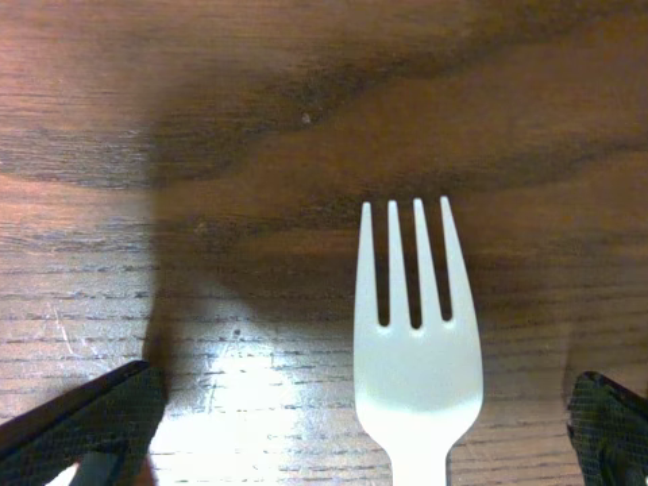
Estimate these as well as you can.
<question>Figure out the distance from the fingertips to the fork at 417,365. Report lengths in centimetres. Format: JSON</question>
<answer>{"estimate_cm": 1.6}</answer>
